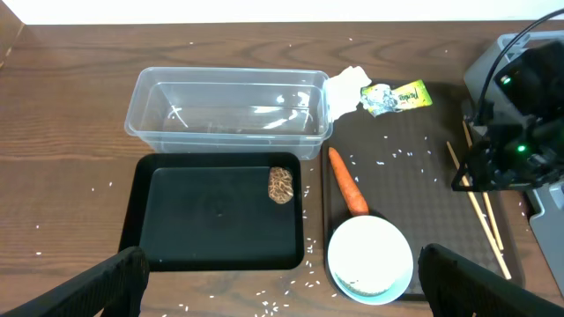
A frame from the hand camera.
Depth-wise, pixel <265, 55> exceeds pixel <505, 289> by 56.4 cm.
Depth-wise, pixel <115, 27> exceeds pixel <247, 147> by 19.6 cm.
Depth-wise, pixel <209, 82> exceeds pixel <548, 84> by 20.2 cm.
From the lens, pixel <410, 122> is about 55.3 cm away.
